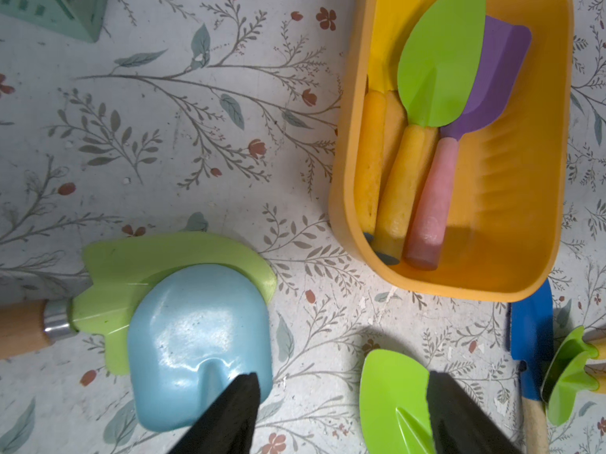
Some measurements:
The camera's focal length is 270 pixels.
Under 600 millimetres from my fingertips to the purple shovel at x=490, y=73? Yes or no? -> Yes.
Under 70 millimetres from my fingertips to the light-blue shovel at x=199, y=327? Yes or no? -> No.
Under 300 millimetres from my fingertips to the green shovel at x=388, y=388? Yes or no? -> Yes.
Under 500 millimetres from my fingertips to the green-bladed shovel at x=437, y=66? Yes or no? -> Yes.
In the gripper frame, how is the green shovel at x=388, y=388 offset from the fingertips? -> Right: 37 millimetres, down: 96 millimetres, forward: 66 millimetres.
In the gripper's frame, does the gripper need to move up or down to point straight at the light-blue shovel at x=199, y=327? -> Down.
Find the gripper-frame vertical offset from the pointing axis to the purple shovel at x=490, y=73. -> Up: 103 millimetres.
